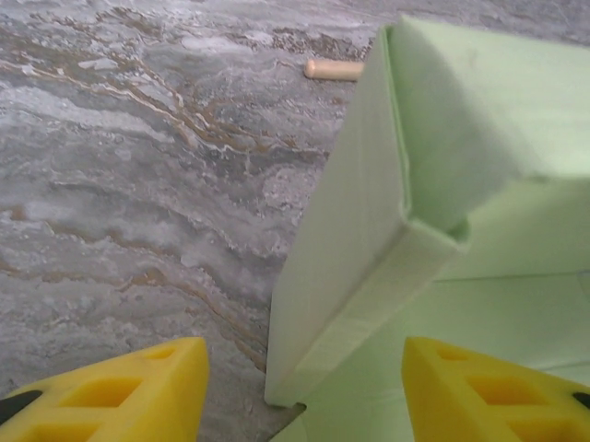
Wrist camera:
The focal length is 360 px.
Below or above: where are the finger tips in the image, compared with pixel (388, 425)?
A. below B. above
B
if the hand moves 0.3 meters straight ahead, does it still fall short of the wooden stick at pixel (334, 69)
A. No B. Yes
A
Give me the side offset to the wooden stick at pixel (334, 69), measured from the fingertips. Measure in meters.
Right: 0.017 meters.
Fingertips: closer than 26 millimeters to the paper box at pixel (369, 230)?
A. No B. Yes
A
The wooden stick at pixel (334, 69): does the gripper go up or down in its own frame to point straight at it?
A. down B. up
B
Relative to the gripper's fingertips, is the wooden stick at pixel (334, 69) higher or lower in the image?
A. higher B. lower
A
